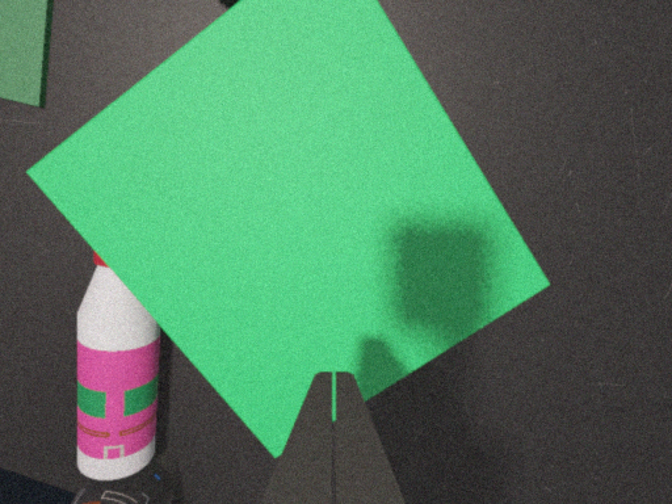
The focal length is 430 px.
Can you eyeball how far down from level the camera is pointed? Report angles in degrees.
76 deg

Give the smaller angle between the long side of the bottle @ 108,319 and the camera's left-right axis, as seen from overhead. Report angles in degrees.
82 deg

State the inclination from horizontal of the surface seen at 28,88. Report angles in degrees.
0 deg

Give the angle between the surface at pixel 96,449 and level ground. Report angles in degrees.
7 deg

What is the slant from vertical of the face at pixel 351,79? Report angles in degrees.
90 deg

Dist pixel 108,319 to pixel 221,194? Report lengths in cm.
12 cm

